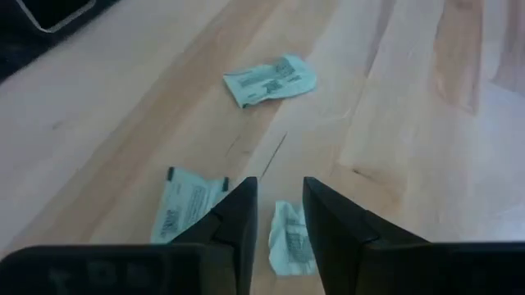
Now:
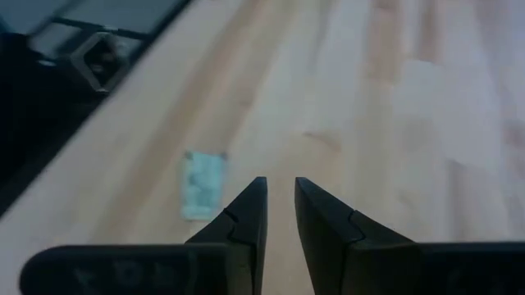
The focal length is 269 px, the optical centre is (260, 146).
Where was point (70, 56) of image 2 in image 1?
out of view
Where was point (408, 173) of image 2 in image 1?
hidden
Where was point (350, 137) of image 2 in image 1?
[414, 183]
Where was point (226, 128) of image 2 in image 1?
[239, 133]
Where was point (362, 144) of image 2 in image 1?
[429, 198]
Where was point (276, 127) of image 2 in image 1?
[313, 147]
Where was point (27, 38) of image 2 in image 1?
out of view
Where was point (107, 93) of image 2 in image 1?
[57, 37]
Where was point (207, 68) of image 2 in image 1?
[222, 33]
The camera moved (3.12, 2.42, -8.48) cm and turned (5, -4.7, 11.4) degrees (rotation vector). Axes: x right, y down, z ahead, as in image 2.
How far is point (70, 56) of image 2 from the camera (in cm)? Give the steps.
Same point in image 1: out of view, so can't triangulate
Estimated depth ≈ 22.2 cm
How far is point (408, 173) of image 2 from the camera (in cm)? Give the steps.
Same point in image 1: hidden, so can't triangulate
Estimated depth ≈ 21.7 cm
